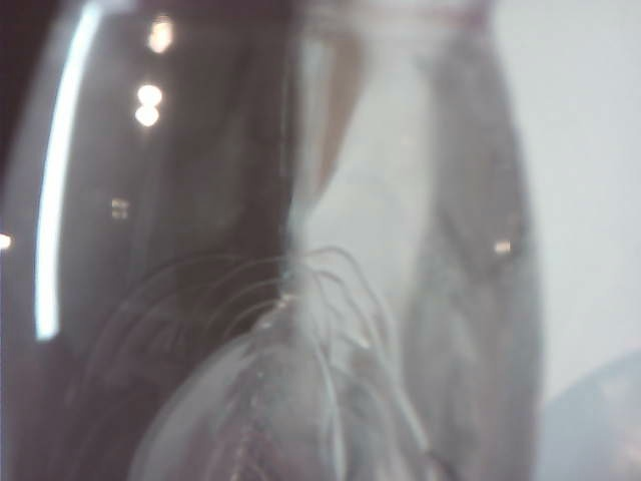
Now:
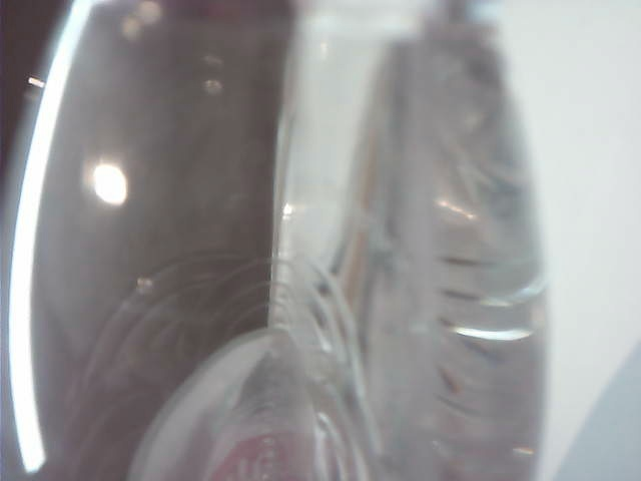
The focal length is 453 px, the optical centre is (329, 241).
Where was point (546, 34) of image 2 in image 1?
[533, 121]
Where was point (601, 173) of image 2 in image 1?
[546, 259]
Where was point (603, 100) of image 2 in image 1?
[566, 197]
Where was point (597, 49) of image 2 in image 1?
[574, 151]
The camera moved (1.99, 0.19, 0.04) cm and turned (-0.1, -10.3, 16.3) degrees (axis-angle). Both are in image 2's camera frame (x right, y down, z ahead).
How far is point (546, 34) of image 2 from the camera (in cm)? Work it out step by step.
Match in image 1: (533, 121)
Lens distortion: small
Corrected for the turn = (533, 121) rotated by (0.1, 10.3, -16.3) degrees = (591, 39)
Parallax in x = 591 − 546 = 45 px
Pixels from centre = 591 − 329 = 262 px
Depth = (focal length × move right − pixels from centre × move ahead) / parallax = (453 × 1.99 − 262 × 0.04) / 45 = (901.47 − 10.48) / 45 = 890.99 / 45 = 19.8 cm
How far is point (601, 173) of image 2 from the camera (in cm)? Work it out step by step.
Match in image 1: (546, 259)
Lens distortion: small
Corrected for the turn = (546, 259) rotated by (0.1, 10.3, -16.3) degrees = (651, 179)
Parallax in x = 651 − 601 = 50 px
Pixels from centre = 651 − 329 = 322 px
Depth = (focal length × move right − pixels from centre × move ahead) / parallax = (453 × 1.99 − 322 × 0.04) / 50 = (901.47 − 12.88) / 50 = 888.59 / 50 = 17.8 cm
